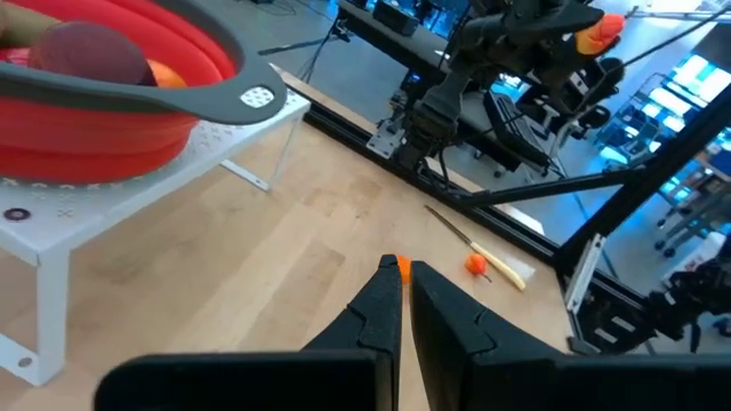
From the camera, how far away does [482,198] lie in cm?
69.9

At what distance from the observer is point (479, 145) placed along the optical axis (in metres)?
1.05

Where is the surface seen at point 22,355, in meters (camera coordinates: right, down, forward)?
(-0.229, 0.097, 0.243)

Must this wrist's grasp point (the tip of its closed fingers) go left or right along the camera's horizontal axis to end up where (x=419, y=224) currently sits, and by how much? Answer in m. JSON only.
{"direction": "right", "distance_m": 0.074}

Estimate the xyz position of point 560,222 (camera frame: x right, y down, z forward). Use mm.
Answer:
(1673, 113, 3211)

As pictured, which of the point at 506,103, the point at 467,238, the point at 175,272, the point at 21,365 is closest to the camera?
the point at 21,365

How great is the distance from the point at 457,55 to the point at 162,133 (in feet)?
1.34

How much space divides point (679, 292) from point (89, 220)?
91.0cm

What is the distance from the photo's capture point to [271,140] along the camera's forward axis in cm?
59.8

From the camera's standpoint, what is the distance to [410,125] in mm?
689

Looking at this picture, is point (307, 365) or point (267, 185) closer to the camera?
point (307, 365)

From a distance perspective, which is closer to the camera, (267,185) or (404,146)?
(267,185)

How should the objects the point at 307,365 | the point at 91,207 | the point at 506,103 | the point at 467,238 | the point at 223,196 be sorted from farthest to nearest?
the point at 506,103
the point at 467,238
the point at 223,196
the point at 91,207
the point at 307,365

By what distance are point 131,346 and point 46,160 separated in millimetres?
169

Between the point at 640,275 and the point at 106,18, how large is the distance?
402.5 centimetres

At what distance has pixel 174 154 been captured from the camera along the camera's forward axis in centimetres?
23.0

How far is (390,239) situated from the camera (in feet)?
1.78

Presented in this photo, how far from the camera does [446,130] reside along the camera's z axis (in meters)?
0.66

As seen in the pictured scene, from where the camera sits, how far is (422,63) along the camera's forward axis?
3.394 ft

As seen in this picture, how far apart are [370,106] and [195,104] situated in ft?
11.21

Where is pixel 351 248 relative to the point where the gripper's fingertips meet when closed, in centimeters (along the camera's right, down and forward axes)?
(-3.3, 3.2, 37.8)

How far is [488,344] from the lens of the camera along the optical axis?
60mm

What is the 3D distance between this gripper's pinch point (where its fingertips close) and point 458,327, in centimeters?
4.3

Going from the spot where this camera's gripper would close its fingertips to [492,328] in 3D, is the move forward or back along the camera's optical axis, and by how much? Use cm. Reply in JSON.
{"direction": "back", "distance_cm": 4.4}

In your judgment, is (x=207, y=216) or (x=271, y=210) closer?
(x=207, y=216)

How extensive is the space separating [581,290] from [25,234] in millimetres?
720

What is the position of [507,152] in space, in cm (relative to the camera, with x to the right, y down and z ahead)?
(38.6, -15.7, 102.3)
